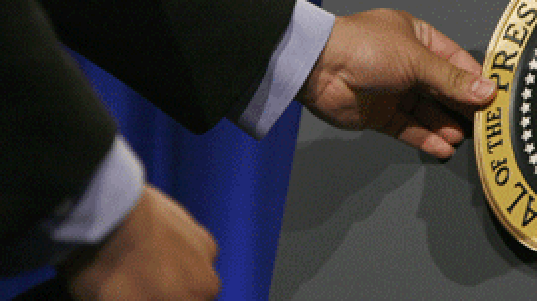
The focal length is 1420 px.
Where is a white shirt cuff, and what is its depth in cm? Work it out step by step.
Pixel: (286, 68)
Edge pixels: (248, 133), (322, 8)
Size in pixels = √((322 - 248)² + (133 - 8)²) = 145 px
Real size ≈ 11.8 cm
Depth = focal length × real size / size in pixels = 1420 × 11.8 / 145 = 115.6 cm
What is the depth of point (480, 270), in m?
1.072
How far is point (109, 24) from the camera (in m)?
1.097
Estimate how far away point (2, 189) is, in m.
0.745
